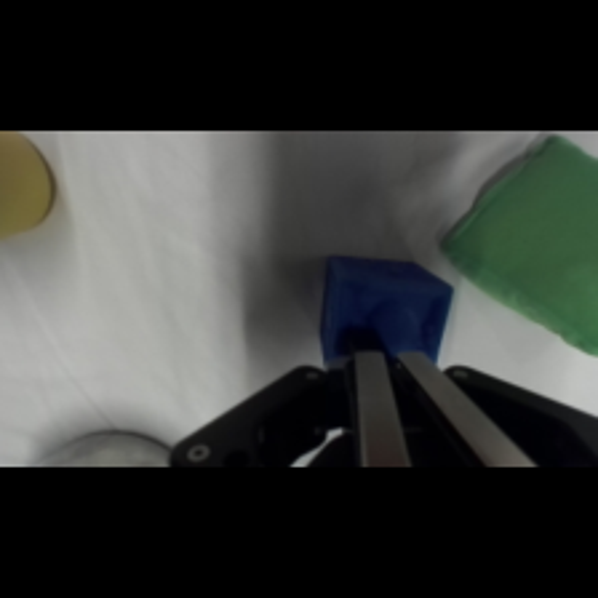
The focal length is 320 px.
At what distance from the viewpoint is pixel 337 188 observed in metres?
0.18

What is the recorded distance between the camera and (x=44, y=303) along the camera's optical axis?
0.20 meters

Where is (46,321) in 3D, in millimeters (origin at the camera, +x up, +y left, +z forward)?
(-12, 162, 206)

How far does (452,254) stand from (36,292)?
25.5 cm

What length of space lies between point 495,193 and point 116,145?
0.21 m

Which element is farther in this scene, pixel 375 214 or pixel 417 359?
pixel 375 214

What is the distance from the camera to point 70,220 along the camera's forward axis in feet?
0.62

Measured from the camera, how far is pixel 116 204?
0.19 metres

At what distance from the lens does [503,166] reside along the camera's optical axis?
184 mm

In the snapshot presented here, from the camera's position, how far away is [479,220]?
18.3 cm

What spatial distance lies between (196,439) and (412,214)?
0.17 m

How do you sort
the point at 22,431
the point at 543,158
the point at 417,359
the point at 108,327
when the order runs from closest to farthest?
the point at 417,359, the point at 543,158, the point at 108,327, the point at 22,431

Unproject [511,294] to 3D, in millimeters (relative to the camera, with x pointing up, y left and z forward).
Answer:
(4, -116, 178)

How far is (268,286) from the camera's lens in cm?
20.2

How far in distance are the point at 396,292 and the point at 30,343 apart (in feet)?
0.76

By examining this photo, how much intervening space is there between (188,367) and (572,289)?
0.23m

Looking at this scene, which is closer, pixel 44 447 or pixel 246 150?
pixel 246 150

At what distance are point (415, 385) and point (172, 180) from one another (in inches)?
6.51

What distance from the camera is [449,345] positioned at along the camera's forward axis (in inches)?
8.53

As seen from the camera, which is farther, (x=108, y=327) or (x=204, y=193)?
(x=108, y=327)

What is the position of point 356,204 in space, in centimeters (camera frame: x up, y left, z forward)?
(5.8, -3.3, 18.8)

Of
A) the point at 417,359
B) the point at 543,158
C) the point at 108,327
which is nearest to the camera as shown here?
the point at 417,359

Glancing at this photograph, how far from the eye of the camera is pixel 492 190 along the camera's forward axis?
184mm
